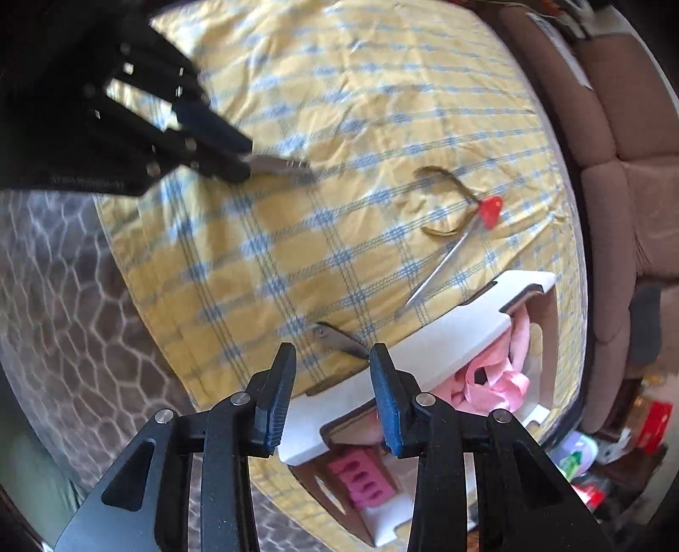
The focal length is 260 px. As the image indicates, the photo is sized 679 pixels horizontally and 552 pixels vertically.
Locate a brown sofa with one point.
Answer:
(615, 140)

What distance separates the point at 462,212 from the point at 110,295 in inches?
11.69

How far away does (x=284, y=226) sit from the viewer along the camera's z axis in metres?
0.171

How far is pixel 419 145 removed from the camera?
195 mm

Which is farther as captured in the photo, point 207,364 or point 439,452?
point 207,364

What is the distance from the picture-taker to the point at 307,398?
17.3 centimetres

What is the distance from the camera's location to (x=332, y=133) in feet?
0.574

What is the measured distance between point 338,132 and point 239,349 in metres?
0.173

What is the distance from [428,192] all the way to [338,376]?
16.4 centimetres

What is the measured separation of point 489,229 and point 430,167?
8.8cm

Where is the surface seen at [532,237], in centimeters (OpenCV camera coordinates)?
(23.6, -5.3, 24.1)

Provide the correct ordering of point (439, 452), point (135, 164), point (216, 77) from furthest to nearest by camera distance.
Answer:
point (216, 77)
point (135, 164)
point (439, 452)

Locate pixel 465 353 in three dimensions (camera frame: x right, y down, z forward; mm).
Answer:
(84, 45, 146)

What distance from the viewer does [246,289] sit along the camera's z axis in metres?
0.166

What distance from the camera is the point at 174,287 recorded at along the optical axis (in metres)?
0.151

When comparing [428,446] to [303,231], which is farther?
[303,231]

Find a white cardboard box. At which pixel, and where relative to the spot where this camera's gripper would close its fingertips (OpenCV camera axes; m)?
(445, 336), offset (0.082, 0.003, 0.048)

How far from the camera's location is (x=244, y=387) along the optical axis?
0.551 feet

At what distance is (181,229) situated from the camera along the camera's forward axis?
0.495 feet
